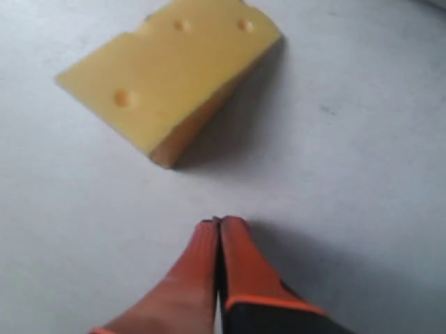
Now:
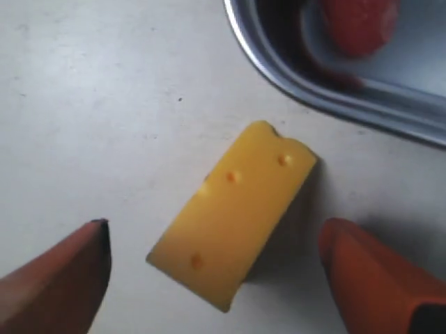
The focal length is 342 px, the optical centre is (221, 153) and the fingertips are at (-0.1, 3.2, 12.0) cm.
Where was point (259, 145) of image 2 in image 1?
[218, 1]
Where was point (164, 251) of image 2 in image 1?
[79, 77]
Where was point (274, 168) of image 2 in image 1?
[233, 30]
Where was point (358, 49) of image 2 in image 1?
out of view
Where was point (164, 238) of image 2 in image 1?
[81, 64]
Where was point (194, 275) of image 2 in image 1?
[115, 111]
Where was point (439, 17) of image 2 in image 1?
out of view
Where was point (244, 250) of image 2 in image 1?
[183, 100]
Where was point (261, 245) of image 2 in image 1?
[204, 98]
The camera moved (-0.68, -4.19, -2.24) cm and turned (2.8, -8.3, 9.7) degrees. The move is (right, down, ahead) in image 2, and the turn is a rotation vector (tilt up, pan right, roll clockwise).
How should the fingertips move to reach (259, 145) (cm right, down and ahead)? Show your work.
In image 1: (218, 1)
Lens distortion: small
Corrected for the turn = (218, 1) rotated by (-2.8, 8.3, -9.7) degrees = (243, 18)
Disparity in y = 18 − 145 = -127 px
Pixels from centre = 18 − 153 = -135 px
Depth = (focal length × move down − pixels from centre × move ahead) ÷ disparity = (342 × (-4.19) − (-135) × (-2.24)) ÷ (-127) = (-1432.98 − 302.4) ÷ (-127) = -1735.38 ÷ (-127) = 13.7 cm
Right of the camera = (x − centre x) × depth ÷ focal length = (259 − 221) × 13.7 ÷ 342 = 1.5 cm
Down from the camera = (y − centre y) × depth ÷ focal length = (145 − 153) × 13.7 ÷ 342 = -0.3 cm
From the fingertips = (right, down, depth) − fingertips = (1.5, -0.3, 13.7) − (-0.1, 3.2, 12.0) = (1.6, -3.5, 1.7) cm
Would the fingertips close on that exact spot? no
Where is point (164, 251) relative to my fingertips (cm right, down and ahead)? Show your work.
In image 1: (79, 77)
Lens distortion: small
Corrected for the turn = (79, 77) rotated by (-2.8, 8.3, -9.7) degrees = (126, 117)
Disparity in y = 117 − 251 = -134 px
Pixels from centre = 117 − 153 = -36 px
Depth = (focal length × move down − pixels from centre × move ahead) ÷ disparity = (342 × (-4.19) − (-36) × (-2.24)) ÷ (-134) = (-1432.98 − 80.64) ÷ (-134) = -1513.62 ÷ (-134) = 11.3 cm
Right of the camera = (x − centre x) × depth ÷ focal length = (164 − 221) × 11.3 ÷ 342 = -1.9 cm
Down from the camera = (y − centre y) × depth ÷ focal length = (251 − 153) × 11.3 ÷ 342 = 3.2 cm
From the fingertips = (right, down, depth) − fingertips = (-1.9, 3.2, 11.3) − (-0.1, 3.2, 12.0) = (-1.8, 0.0, -0.7) cm
Would the fingertips close on that exact spot? yes
